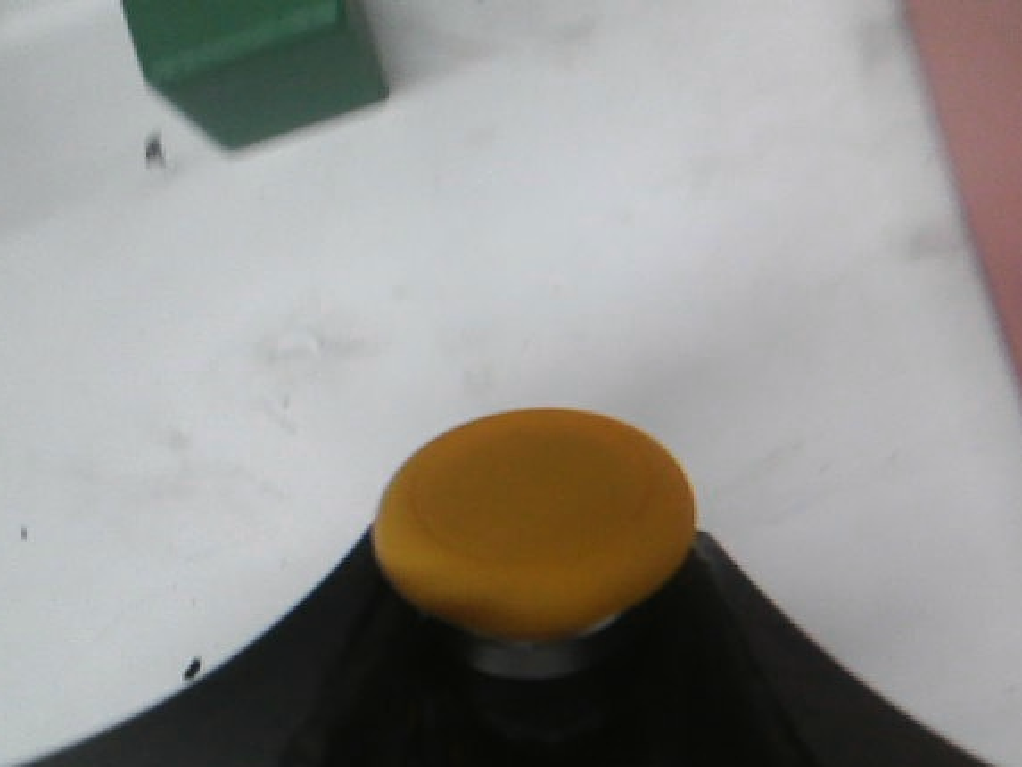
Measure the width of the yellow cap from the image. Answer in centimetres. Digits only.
3.8
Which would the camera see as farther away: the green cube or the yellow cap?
green cube
